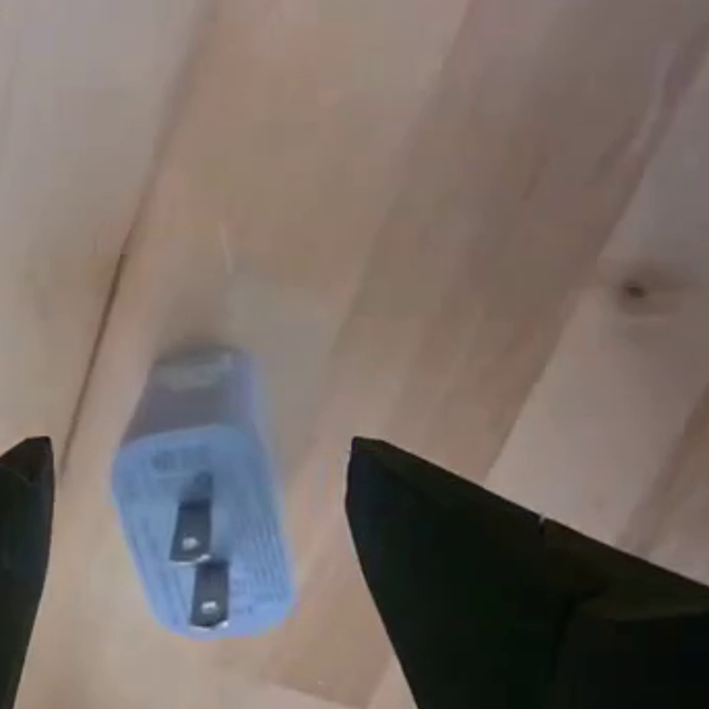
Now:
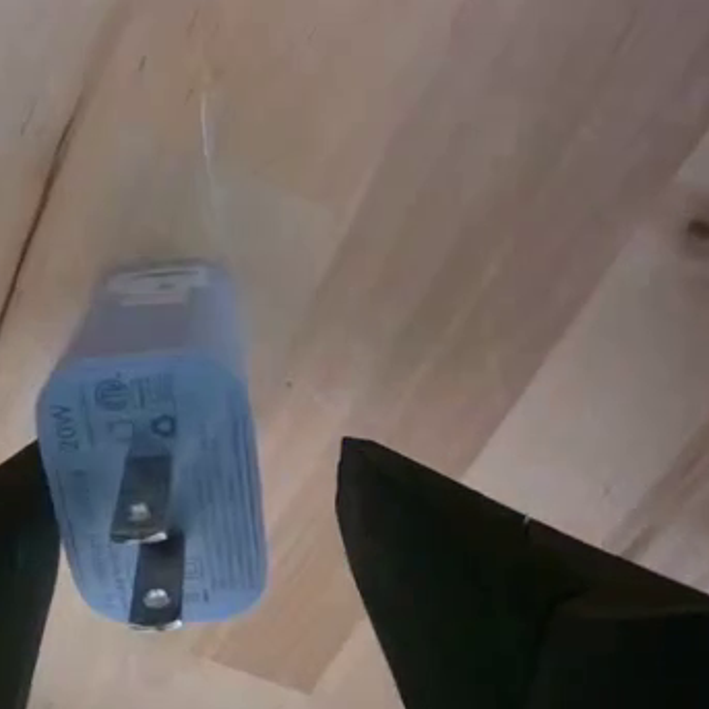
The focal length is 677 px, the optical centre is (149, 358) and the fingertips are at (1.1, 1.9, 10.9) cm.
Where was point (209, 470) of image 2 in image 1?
[241, 513]
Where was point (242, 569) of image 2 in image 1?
[275, 585]
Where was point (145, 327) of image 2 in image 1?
[187, 408]
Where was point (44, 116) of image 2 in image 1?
[105, 243]
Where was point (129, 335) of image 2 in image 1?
[175, 415]
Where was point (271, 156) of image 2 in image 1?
[280, 263]
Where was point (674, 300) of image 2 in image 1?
[623, 349]
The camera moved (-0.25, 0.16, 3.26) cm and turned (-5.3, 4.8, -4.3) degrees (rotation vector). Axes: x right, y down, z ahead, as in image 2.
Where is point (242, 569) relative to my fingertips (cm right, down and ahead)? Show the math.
In image 1: (275, 585)
Lens distortion: small
With the camera's turn undone = (275, 585) rotated by (5.3, -4.8, 4.3) degrees = (200, 522)
Shift in y = 522 − 569 = -47 px
Pixels from centre = 522 − 358 = 164 px
Depth = (focal length × move down − pixels from centre × move ahead) ÷ shift = (677 × 0.16 − 164 × 3.26) ÷ (-47) = (108.32 − 534.64) ÷ (-47) = -426.32 ÷ (-47) = 9.1 cm
Right of the camera = (x − centre x) × depth ÷ focal length = (242 − 149) × 9.1 ÷ 677 = 1.3 cm
Down from the camera = (y − centre y) × depth ÷ focal length = (569 − 358) × 9.1 ÷ 677 = 2.8 cm
Offset = (right, down, depth) − fingertips = (1.3, 2.8, 9.1) − (1.1, 1.9, 10.9) = (0.2, 0.9, -1.8) cm
Between the fingers? yes
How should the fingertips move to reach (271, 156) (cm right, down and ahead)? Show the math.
In image 1: (280, 263)
Lens distortion: small
With the camera's turn undone = (280, 263) rotated by (5.3, -4.8, 4.3) degrees = (233, 208)
Shift in y = 208 − 156 = 52 px
Pixels from centre = 208 − 358 = -150 px
Depth = (focal length × move down − pixels from centre × move ahead) ÷ shift = (677 × 0.16 − (-150) × 3.26) ÷ 52 = (108.32 − (-489)) ÷ 52 = 597.32 ÷ 52 = 11.5 cm
Right of the camera = (x − centre x) × depth ÷ focal length = (271 − 149) × 11.5 ÷ 677 = 2.1 cm
Down from the camera = (y − centre y) × depth ÷ focal length = (156 − 358) × 11.5 ÷ 677 = -3.4 cm
Offset = (right, down, depth) − fingertips = (2.1, -3.4, 11.5) − (1.1, 1.9, 10.9) = (1.0, -5.3, 0.6) cm
Between the fingers? no
